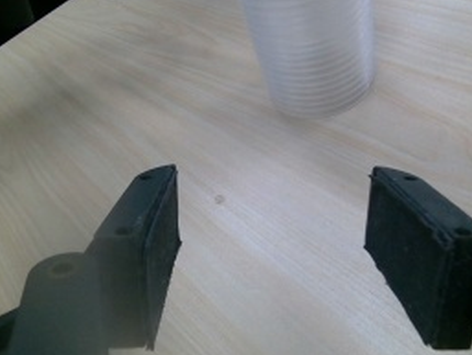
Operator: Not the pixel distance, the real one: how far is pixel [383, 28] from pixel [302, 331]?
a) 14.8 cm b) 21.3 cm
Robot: b)
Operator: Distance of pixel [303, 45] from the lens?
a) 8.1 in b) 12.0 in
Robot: a)
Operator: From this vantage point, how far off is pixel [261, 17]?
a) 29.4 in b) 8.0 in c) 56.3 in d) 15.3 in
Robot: b)
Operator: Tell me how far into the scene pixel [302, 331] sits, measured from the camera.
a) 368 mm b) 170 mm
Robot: b)
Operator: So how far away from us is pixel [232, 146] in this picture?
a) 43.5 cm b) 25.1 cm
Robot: b)
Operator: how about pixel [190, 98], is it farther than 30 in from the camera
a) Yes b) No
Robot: b)
